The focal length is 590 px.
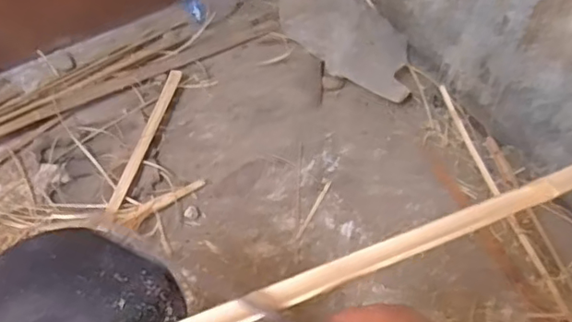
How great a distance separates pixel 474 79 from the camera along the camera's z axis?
1033mm

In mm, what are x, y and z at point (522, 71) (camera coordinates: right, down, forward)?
(374, -140, 927)

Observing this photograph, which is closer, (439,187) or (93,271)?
(93,271)

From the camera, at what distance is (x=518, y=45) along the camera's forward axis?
3.015 feet

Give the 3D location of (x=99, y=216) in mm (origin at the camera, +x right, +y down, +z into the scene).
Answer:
(-286, 86, 902)

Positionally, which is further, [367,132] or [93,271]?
[367,132]

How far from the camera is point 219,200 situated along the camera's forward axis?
950 millimetres

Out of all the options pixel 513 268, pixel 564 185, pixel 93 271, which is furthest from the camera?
pixel 513 268

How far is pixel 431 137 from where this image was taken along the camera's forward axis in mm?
1038

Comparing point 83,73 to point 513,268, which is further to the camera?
point 83,73

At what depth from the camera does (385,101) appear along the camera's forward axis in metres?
1.094

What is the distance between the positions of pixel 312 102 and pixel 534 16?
0.397 meters

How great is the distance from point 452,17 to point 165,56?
1.721ft

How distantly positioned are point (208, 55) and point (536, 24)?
57.7 cm

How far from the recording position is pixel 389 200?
963 millimetres

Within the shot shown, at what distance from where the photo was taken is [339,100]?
109.6cm

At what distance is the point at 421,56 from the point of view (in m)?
1.110

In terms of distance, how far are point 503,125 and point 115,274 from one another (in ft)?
2.596

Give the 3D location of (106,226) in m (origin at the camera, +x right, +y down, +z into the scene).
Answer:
(-0.271, 0.100, 0.891)

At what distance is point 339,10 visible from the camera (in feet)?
3.566

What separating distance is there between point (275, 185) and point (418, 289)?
285mm

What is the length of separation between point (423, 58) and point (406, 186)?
0.274 m

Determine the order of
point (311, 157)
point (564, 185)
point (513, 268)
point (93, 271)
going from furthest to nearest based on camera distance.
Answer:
point (311, 157)
point (513, 268)
point (564, 185)
point (93, 271)
